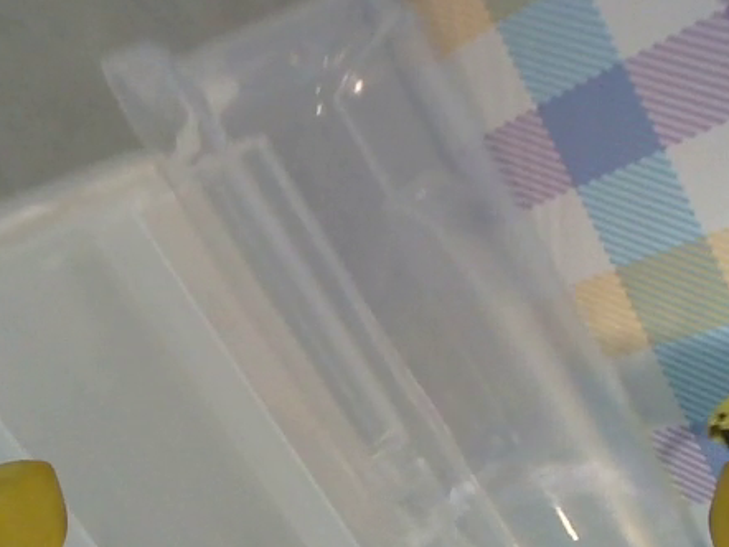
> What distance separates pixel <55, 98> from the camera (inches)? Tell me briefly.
Maybe 11.8 in.
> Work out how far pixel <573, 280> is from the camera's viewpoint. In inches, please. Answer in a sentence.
It's about 25.8 in away.
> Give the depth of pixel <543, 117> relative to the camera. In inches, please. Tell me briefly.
24.4 in, roughly.
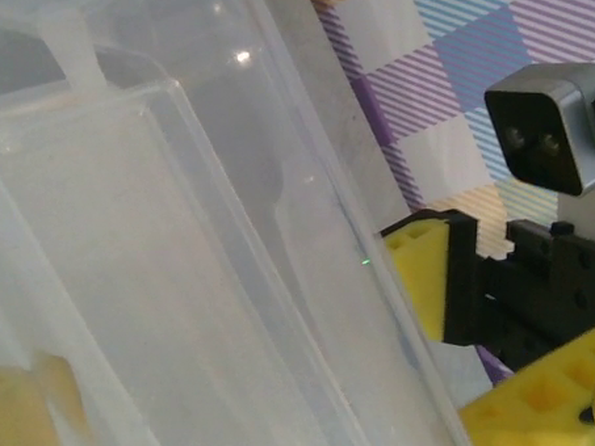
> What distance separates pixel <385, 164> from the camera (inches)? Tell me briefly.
Maybe 21.6 in.
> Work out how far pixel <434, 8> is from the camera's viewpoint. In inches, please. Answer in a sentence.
It's about 21.2 in away.
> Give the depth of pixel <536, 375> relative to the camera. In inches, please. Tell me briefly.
5.2 in, roughly.
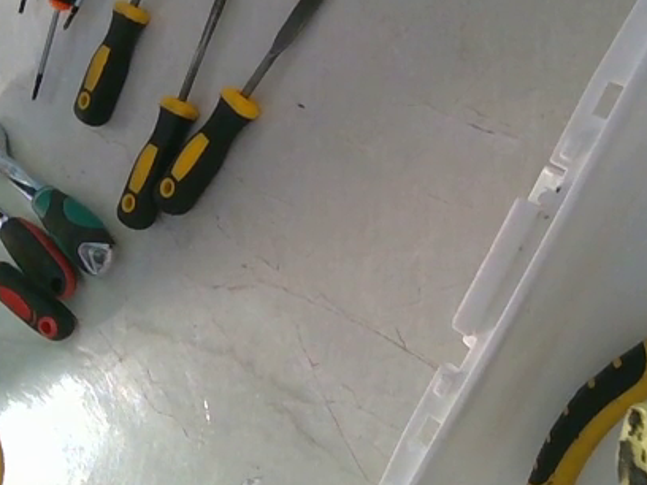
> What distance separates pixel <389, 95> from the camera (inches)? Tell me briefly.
Maybe 8.8 in.
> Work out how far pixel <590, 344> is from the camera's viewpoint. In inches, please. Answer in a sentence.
It's about 7.5 in away.
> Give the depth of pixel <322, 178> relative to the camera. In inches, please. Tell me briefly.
9.4 in, roughly.
